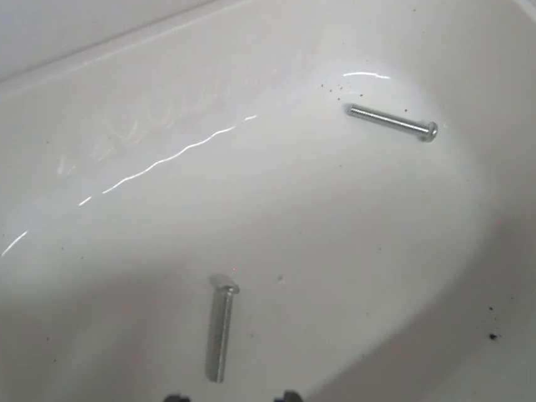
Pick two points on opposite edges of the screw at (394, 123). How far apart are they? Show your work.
True size ~ 4.5 cm
Edge pixels: (349, 114), (436, 133)
Apparent size = sqrt((436 - 349)**2 + (133 - 114)**2) = 89 px
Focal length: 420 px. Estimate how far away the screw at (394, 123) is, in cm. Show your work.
Depth = focal length * true size / apparent size = 420 * 4.5 / 89 = 21.2 cm
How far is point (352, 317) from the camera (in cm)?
17.5
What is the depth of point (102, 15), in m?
0.221
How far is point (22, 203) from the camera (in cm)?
17.1
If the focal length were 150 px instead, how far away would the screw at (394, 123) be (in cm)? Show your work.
Depth = focal length * true size / apparent size = 150 * 4.5 / 89 = 7.6 cm
